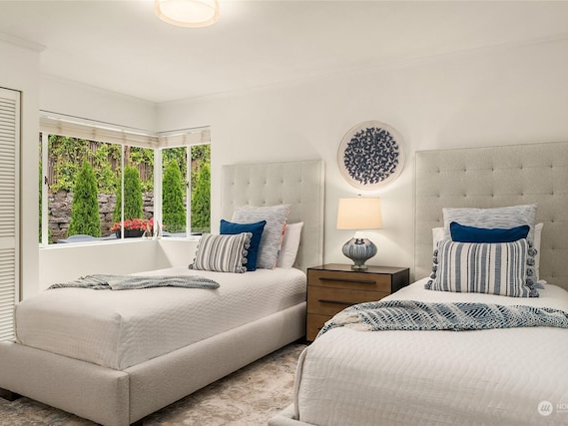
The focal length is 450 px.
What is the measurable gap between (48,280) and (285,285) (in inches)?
90.3

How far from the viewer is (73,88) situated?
452 centimetres

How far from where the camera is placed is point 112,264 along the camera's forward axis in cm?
487

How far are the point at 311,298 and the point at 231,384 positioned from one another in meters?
1.03

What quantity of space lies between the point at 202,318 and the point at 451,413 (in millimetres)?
1694

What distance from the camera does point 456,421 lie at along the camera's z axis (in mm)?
1442

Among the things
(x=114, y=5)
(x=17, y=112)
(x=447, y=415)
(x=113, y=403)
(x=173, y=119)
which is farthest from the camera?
(x=173, y=119)

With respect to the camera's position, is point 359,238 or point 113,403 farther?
point 359,238

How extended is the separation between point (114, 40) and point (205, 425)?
2.75 m

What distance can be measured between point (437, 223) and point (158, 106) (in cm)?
357

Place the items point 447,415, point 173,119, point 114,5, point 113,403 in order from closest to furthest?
point 447,415
point 113,403
point 114,5
point 173,119

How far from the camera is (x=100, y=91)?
4764 millimetres

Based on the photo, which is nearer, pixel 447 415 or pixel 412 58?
pixel 447 415

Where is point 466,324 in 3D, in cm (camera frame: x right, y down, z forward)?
(77, 47, 188)

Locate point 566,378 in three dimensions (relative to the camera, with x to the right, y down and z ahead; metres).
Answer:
(0.88, 0.52, 1.39)

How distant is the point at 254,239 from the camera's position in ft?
12.4

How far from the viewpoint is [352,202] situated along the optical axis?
3.72 meters

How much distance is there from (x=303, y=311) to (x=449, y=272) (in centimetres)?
143

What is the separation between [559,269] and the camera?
3130 mm

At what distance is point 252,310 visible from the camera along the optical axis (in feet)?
10.7

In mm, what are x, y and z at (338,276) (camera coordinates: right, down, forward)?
(436, 506, 3572)

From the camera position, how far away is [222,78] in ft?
14.2
